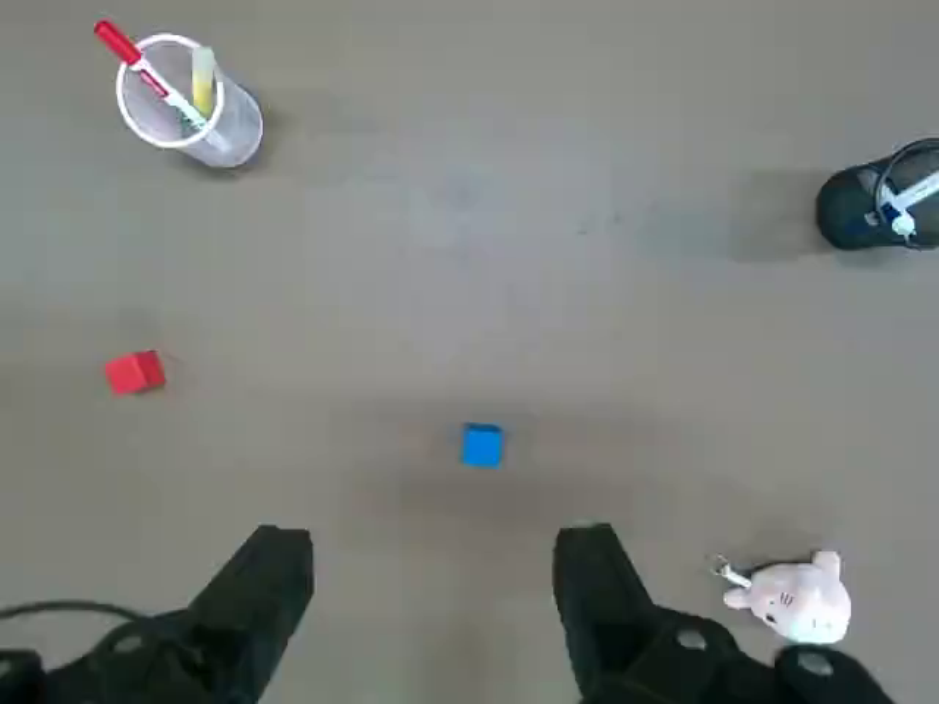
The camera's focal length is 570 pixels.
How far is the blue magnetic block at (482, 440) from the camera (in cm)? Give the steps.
Real size ≈ 4.0 cm
Edges: (480, 465), (484, 425)
Size in pixels = √((484 - 480)² + (465 - 425)²) = 40 px
Distance from the camera = focal length · real size / size in pixels = 570 · 4.0 / 40 = 57.0 cm
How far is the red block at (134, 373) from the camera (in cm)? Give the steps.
Real size ≈ 3.8 cm
Edges: (129, 355), (140, 391)
Size in pixels = √((140 - 129)² + (391 - 355)²) = 38 px
Distance from the camera = focal length · real size / size in pixels = 570 · 3.8 / 38 = 57.0 cm
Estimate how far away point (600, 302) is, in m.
0.579
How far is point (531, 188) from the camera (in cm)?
56.7
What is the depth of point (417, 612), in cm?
61.9
